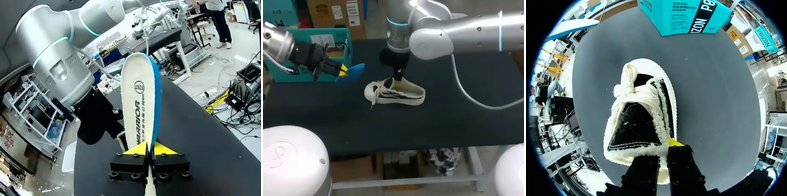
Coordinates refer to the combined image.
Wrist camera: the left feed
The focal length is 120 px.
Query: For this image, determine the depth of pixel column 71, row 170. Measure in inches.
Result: I'd estimate 31.4in.
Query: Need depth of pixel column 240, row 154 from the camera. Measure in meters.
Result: It's 0.175m away.
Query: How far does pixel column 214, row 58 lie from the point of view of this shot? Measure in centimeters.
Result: It's roughly 159.9cm from the lens.
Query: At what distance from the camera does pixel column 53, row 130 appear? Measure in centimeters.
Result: It's roughly 278.4cm from the lens.
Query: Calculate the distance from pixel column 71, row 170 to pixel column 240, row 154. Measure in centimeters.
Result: I'd say 110.9cm.
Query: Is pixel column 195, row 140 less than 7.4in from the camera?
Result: Nope
